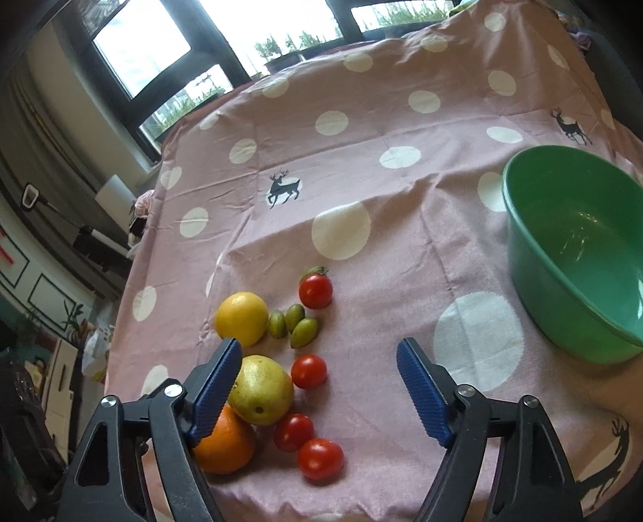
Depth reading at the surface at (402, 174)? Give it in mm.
309

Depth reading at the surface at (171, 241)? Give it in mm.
427

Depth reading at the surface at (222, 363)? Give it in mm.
93

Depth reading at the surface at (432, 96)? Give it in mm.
368

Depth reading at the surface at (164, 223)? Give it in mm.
449

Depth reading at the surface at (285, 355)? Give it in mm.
220

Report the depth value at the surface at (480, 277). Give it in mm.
153

